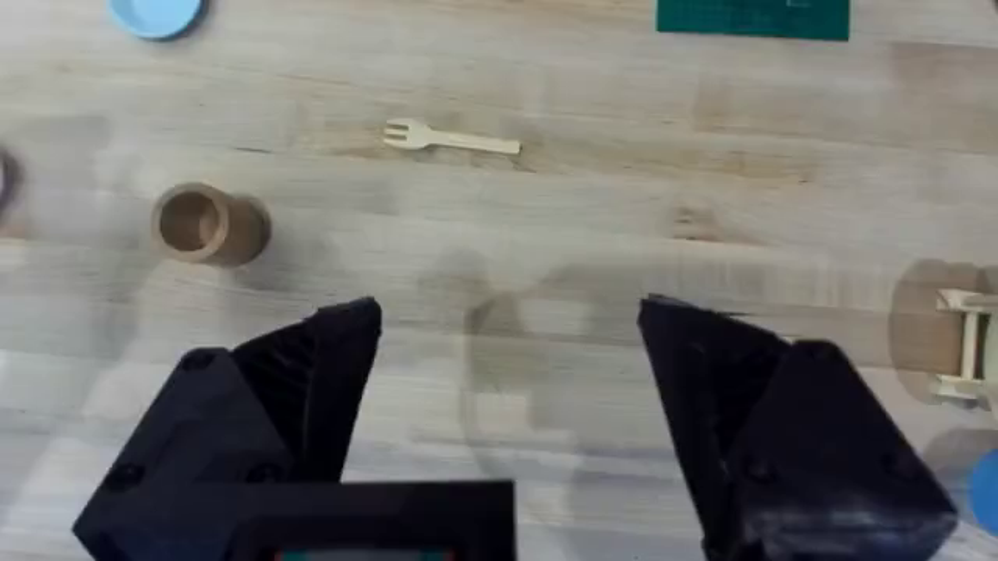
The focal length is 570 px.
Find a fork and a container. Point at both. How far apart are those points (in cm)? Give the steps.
Fork: pixel (449, 141), depth ≈ 47.1 cm
Container: pixel (208, 223), depth ≈ 44.4 cm
Gap in the image plane ≈ 19.9 cm
Depth gap = 47.1 - 44.4 = 2.7 cm
Distance = sqrt(gap in the image plane^2 + depth gap^2) = sqrt(19.9^2 + 2.7^2) = 20.1 cm
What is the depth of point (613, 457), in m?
0.464
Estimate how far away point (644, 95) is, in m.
0.482
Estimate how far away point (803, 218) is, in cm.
47.7
